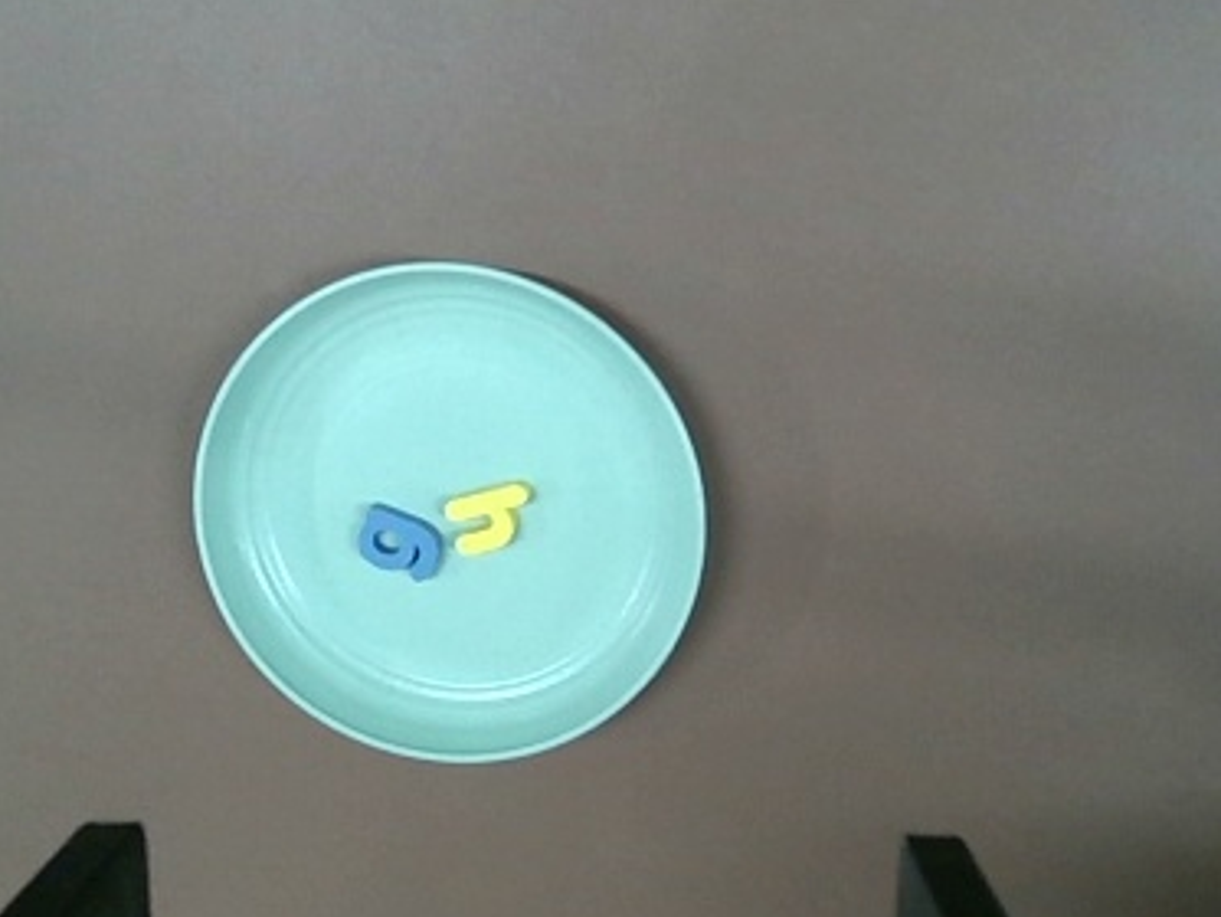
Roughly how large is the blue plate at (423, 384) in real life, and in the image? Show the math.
True size ≈ 19.9 cm
Opposite edges: (265, 329), (631, 695)
Size in pixels = √((631 − 265)² + (695 − 329)²) = 518 px
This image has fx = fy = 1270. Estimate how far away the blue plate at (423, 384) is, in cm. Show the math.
Depth = focal length × true size ÷ size in pixels = 1270 × 19.9 ÷ 518 = 48.8 cm
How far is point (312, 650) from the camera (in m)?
0.520
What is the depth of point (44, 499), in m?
0.528
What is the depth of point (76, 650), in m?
0.542
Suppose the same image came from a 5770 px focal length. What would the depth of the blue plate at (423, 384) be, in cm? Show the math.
Depth = focal length × true size ÷ size in pixels = 5770 × 19.9 ÷ 518 = 221.7 cm
